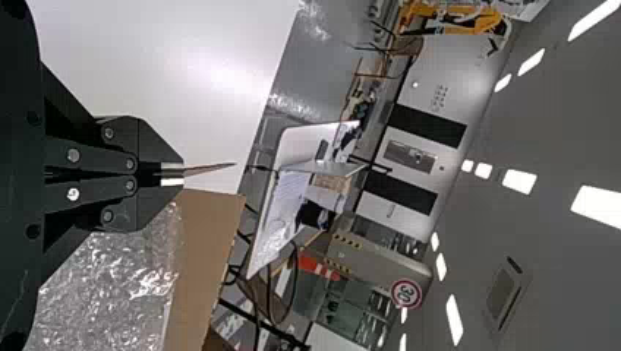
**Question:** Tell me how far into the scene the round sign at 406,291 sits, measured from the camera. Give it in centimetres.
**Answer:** 465.0 cm

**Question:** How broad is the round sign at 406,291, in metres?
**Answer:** 0.422 m

